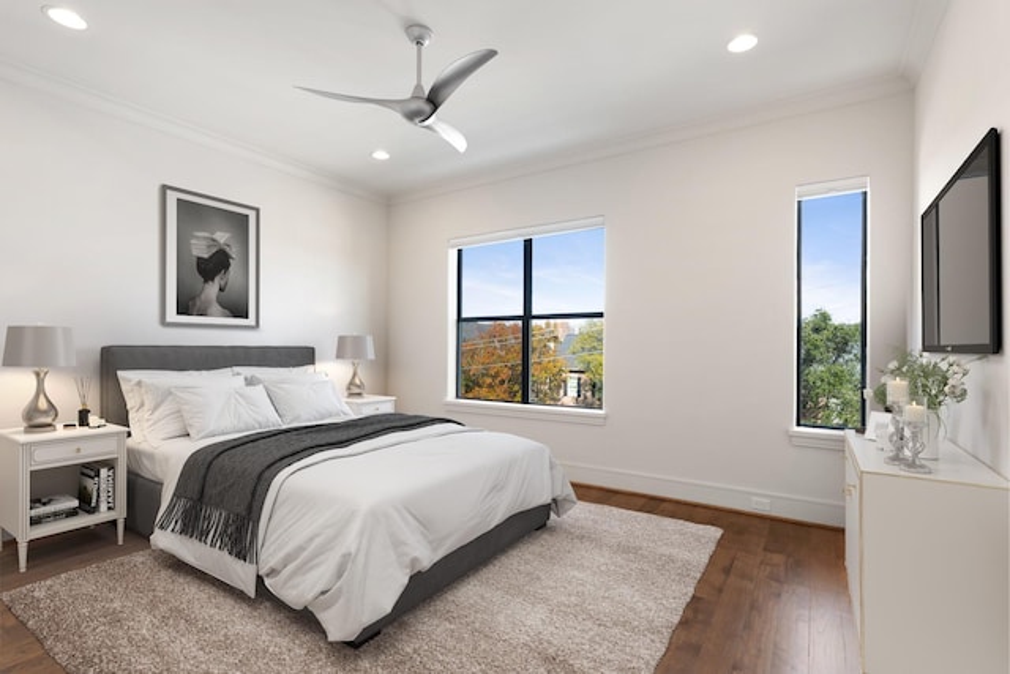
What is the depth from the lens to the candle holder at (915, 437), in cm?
187.9
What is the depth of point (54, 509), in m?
2.809
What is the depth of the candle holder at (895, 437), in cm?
197.0
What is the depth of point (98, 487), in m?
2.949
